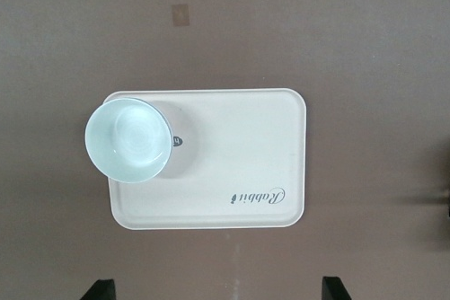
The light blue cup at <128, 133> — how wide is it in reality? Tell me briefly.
I'd say 4.6 inches.
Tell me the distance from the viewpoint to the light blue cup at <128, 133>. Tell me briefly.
Its depth is about 20.4 inches.
